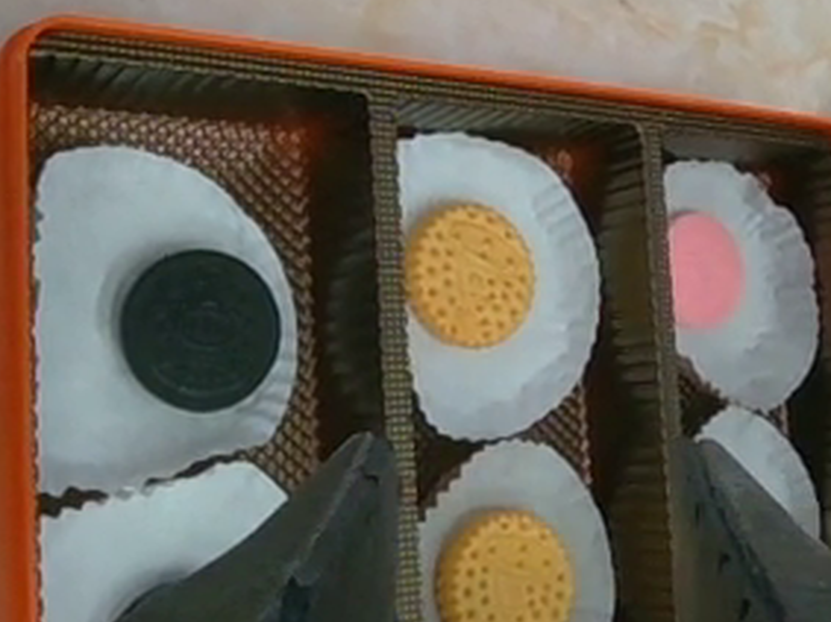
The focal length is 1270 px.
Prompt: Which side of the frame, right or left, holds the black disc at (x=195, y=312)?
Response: left

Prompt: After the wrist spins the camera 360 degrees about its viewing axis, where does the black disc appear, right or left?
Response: left

